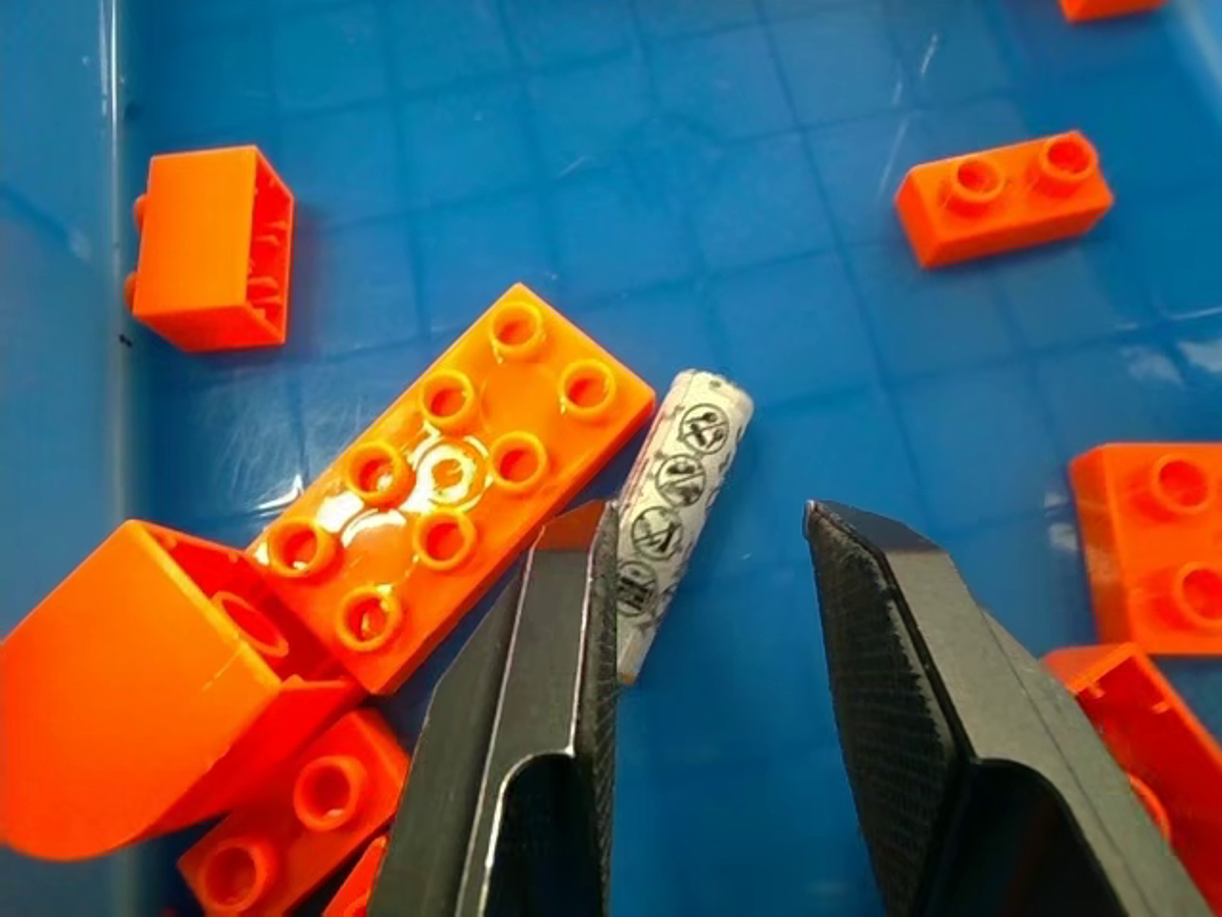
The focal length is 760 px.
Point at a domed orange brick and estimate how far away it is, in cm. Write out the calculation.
Pixel: (115, 688)
Edge pixels: (37, 608), (228, 809)
Size in pixels = √((228 − 37)² + (809 − 608)²) = 277 px
Real size ≈ 3.5 cm
Distance from the camera = focal length × real size ÷ size in pixels = 760 × 3.5 ÷ 277 = 9.6 cm
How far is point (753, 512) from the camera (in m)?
0.128
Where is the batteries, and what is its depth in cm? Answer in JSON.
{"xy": [673, 503], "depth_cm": 11.8}
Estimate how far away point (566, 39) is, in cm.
16.2
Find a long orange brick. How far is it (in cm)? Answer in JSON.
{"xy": [459, 488], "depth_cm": 11.9}
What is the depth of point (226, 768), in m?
0.090
